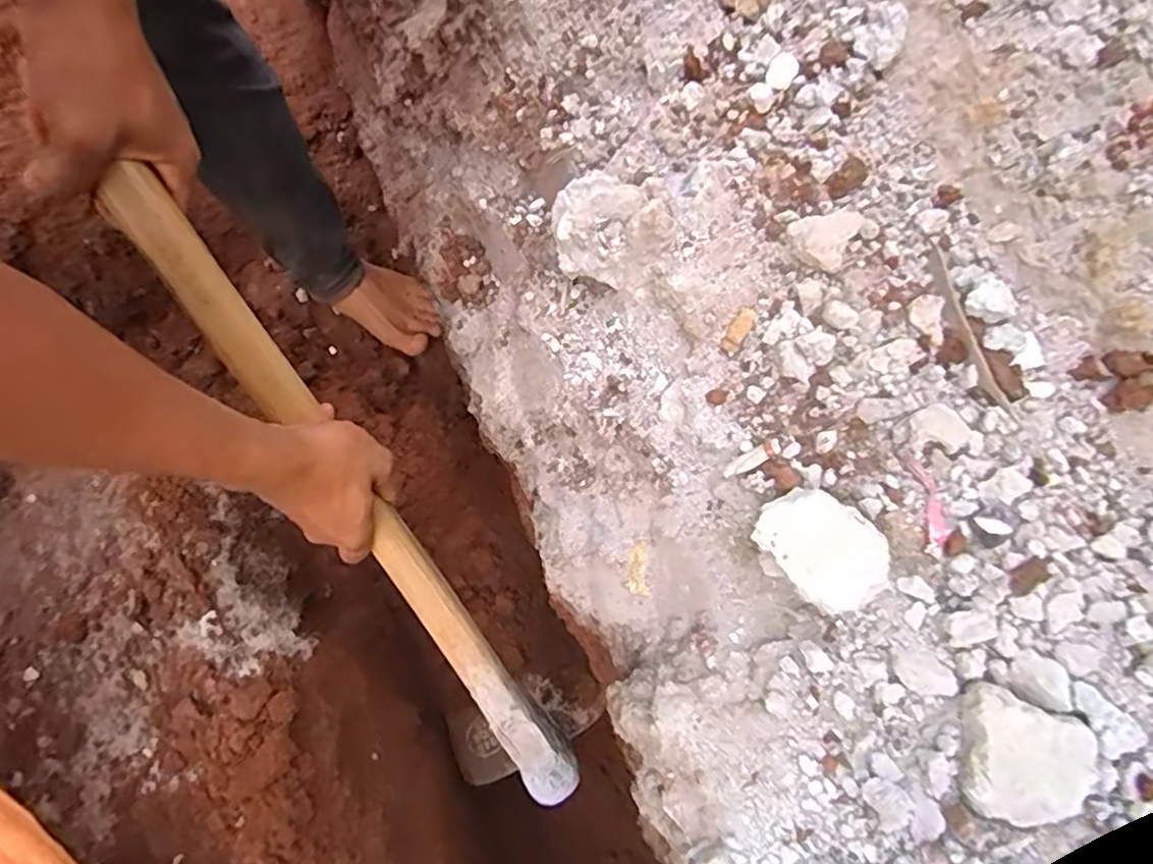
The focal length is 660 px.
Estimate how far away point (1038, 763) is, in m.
0.28
